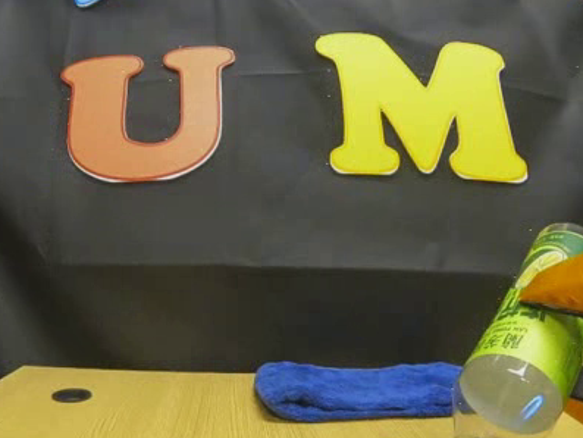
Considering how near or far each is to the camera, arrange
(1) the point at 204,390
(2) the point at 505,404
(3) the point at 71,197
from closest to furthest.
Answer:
(2) the point at 505,404
(1) the point at 204,390
(3) the point at 71,197

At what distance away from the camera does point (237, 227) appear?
70.8 centimetres

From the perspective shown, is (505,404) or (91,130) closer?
(505,404)

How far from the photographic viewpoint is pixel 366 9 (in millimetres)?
784

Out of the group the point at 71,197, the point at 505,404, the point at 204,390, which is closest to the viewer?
the point at 505,404

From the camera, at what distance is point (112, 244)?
699mm

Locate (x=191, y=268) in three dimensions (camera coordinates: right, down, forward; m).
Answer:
(-0.150, 0.084, 0.693)

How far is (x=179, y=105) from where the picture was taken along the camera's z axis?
2.495 feet

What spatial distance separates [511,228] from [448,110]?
0.743 ft

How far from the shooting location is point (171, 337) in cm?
68.2

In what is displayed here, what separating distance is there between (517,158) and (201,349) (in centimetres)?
63.0

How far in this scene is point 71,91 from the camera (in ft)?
2.49

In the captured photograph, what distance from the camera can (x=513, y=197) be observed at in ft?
2.33

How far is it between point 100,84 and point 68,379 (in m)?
0.58

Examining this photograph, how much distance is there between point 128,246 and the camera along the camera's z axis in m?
0.70

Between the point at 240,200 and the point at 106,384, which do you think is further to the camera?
the point at 240,200

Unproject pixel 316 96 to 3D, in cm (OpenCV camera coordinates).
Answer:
(5.2, -22.9, 75.7)

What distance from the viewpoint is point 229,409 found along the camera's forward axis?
51.2cm

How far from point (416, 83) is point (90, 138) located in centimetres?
55.4

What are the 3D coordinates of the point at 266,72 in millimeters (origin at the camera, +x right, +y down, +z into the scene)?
(-25, -283, 771)

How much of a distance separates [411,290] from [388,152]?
9.42 inches

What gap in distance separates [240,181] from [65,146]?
307mm
